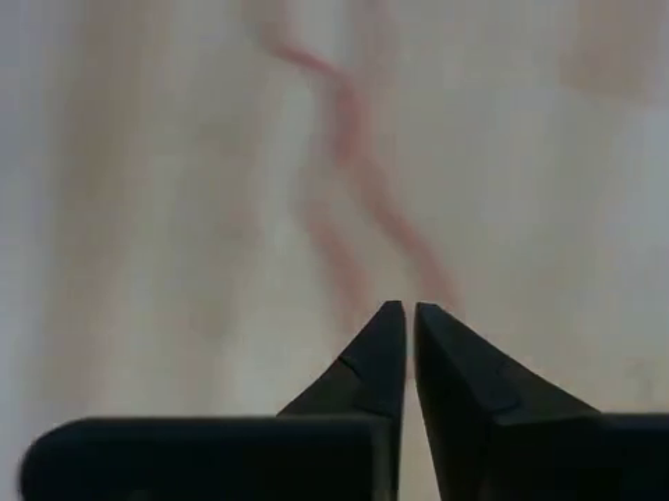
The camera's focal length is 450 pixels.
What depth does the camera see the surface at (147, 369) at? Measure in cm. 17.4
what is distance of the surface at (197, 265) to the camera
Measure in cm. 16.9
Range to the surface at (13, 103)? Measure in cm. 16.3
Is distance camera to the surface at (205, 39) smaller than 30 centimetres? yes
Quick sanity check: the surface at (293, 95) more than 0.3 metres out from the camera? no
